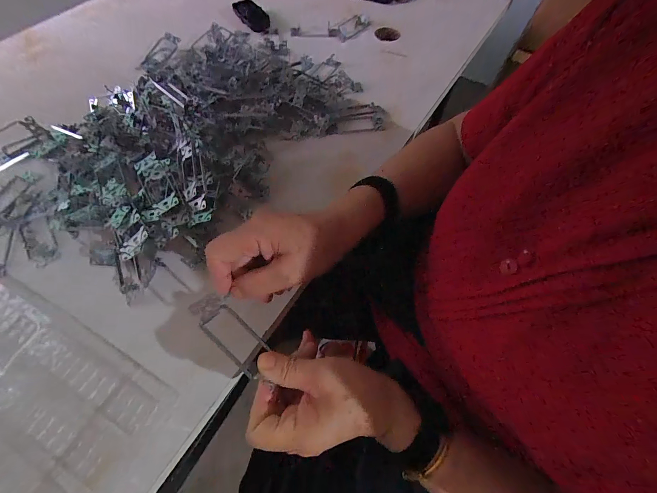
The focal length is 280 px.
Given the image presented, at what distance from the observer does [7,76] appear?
1.844ft

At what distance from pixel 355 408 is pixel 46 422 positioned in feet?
1.086

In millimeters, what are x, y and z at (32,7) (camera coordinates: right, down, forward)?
(-1112, -898, 1069)

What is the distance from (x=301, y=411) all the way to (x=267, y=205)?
292mm

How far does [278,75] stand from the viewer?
1.694ft

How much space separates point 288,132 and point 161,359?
390mm

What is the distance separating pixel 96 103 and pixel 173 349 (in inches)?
18.86

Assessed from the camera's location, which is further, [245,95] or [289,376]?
[245,95]

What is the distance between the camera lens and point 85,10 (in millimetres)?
647

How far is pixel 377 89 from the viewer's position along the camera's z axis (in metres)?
0.570

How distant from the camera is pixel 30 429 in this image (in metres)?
0.299

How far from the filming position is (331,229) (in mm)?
275

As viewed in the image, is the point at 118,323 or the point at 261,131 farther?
the point at 261,131

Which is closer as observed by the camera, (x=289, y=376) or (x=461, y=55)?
(x=289, y=376)

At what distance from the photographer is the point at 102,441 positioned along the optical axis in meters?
0.296

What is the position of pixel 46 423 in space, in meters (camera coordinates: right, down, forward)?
(-0.299, 0.187, 0.301)

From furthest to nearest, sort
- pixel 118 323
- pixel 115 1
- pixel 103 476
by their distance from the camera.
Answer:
pixel 115 1 → pixel 118 323 → pixel 103 476

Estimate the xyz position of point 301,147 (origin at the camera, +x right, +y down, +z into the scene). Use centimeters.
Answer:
(-4.7, -17.0, 49.1)

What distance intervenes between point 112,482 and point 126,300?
7.49 inches

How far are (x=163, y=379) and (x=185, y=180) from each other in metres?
0.256

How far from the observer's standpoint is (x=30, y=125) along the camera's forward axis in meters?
0.482

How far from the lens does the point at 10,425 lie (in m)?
0.300

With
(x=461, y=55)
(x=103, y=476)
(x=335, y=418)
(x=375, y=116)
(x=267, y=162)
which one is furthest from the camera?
(x=461, y=55)
